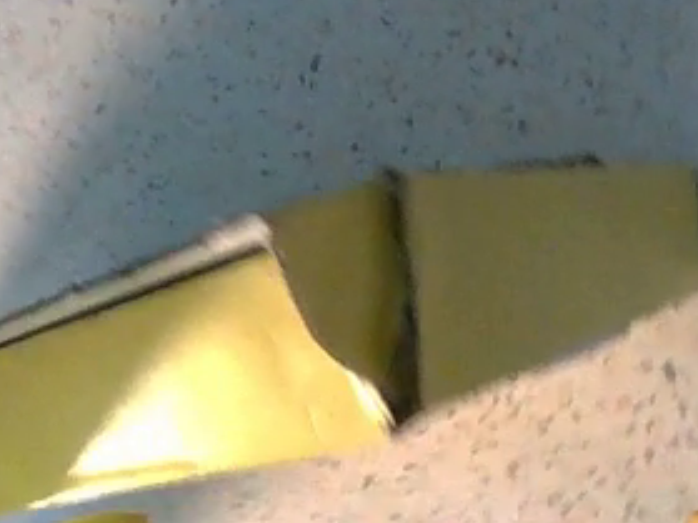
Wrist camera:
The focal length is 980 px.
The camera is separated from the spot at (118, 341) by 13.9 centimeters.
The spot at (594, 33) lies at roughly 24.4 centimeters from the camera.
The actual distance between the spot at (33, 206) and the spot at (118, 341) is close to 25.0 centimeters.
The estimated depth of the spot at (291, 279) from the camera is 10.9 centimeters.
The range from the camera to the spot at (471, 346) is 13.1 centimeters.
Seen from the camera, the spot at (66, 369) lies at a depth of 14.7 centimeters.
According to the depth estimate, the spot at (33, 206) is 37.2 centimeters from the camera.
